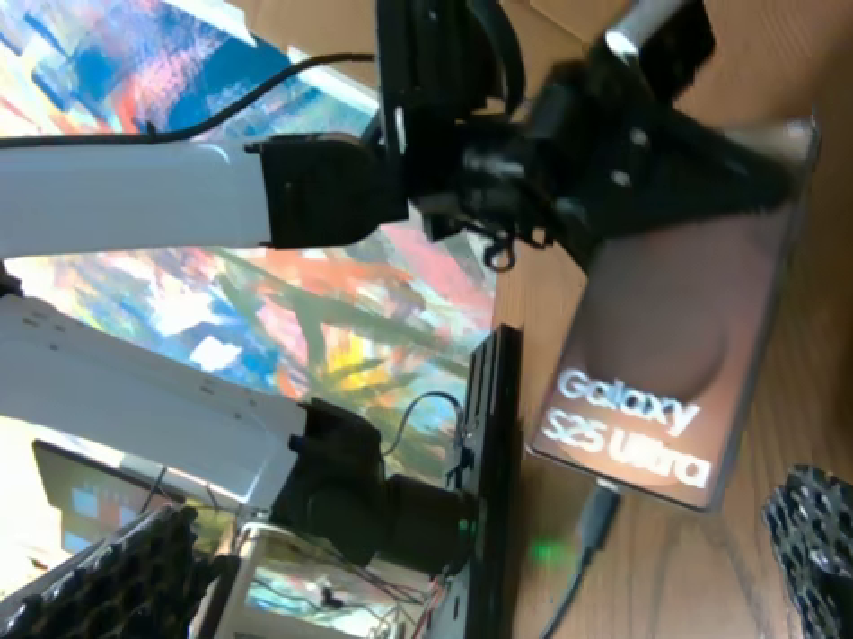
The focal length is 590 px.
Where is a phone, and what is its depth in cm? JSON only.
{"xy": [656, 374], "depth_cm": 22.5}
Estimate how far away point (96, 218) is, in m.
0.292
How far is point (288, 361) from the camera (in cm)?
133.3
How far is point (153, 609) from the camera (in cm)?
8.7
